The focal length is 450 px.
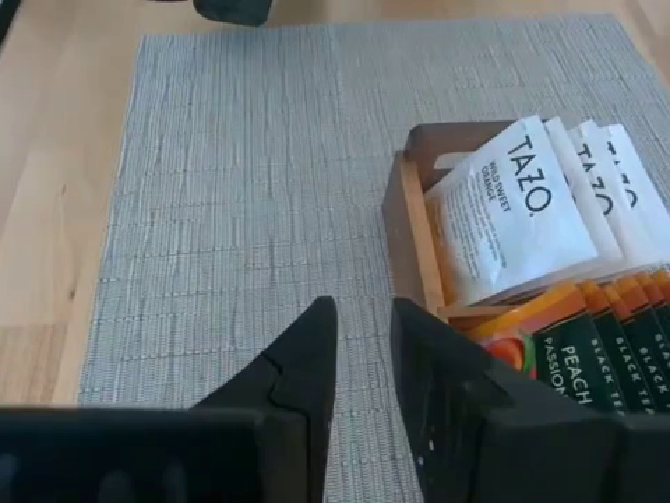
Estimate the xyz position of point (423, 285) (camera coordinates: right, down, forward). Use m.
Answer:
(0.035, 0.013, 0.180)

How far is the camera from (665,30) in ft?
1.129

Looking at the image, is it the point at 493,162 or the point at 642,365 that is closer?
the point at 642,365

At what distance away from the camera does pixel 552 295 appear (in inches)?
6.17

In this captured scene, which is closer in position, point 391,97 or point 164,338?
point 164,338

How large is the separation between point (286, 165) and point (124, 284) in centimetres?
11.0

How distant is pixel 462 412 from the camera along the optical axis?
0.069 m

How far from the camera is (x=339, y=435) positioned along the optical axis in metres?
0.195

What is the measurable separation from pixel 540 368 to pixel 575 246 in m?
0.043

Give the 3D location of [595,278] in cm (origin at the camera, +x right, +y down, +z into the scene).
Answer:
(9.1, 1.0, 16.2)

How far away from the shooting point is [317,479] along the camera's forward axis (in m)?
0.077

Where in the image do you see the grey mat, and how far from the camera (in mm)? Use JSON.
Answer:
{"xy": [254, 210], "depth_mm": 251}

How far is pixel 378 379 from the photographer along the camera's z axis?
208mm

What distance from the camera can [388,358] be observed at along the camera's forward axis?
0.699ft

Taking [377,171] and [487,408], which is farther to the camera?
[377,171]

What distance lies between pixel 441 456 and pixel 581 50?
346 millimetres

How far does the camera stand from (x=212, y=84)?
29.9cm

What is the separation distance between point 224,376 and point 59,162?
167 mm
